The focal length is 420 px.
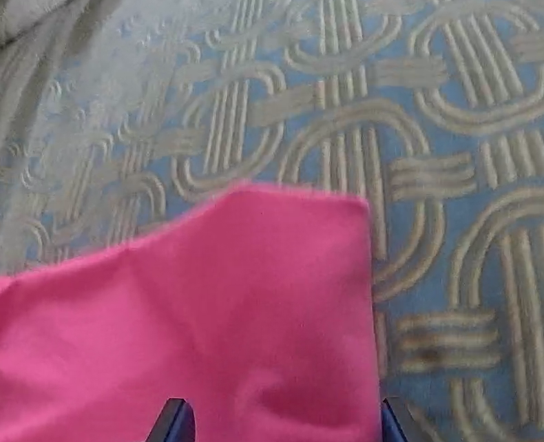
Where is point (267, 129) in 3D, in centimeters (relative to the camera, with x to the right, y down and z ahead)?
(-0.2, -4.5, 20.2)

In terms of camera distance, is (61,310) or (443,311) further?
(61,310)

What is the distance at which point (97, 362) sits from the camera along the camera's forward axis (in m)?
0.164

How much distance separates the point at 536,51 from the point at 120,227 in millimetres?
224

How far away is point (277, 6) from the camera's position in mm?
260

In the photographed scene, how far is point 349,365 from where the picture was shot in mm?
113

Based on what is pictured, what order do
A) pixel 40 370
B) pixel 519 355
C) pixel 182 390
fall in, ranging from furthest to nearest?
pixel 40 370, pixel 182 390, pixel 519 355

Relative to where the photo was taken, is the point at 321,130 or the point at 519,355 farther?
the point at 321,130

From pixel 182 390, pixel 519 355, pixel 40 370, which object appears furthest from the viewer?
pixel 40 370

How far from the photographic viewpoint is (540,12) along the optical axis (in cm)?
15.9

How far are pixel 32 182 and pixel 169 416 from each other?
0.952ft

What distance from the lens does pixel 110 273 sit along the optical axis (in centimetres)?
18.3

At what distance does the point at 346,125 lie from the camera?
18.1 centimetres

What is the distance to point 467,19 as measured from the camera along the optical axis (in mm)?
178

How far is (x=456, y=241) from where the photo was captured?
13.3 cm

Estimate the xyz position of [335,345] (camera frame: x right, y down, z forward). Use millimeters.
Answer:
(18, 35, 116)

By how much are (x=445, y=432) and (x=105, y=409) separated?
0.131 metres

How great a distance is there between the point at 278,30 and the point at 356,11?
0.049 metres

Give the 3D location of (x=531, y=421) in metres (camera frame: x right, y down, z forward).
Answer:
(0.075, 0.054, 0.094)

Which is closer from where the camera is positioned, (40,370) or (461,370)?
(461,370)

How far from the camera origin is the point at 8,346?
191 mm

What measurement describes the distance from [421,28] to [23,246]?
0.291 meters

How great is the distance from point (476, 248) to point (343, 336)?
5.4 cm
